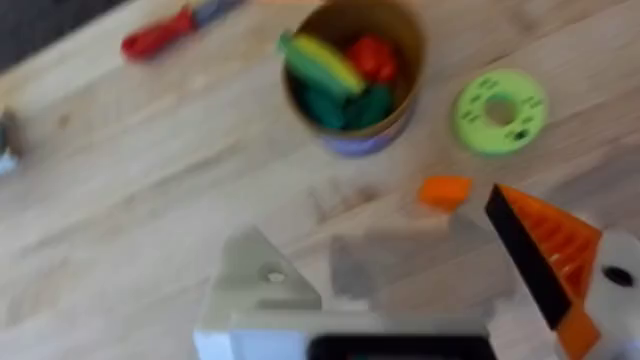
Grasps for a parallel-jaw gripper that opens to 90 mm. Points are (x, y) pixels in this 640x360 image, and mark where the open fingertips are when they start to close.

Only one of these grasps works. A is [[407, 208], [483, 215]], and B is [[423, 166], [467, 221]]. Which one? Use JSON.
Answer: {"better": "B", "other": "slips"}

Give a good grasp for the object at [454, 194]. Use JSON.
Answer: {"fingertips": [[435, 212], [448, 168]]}

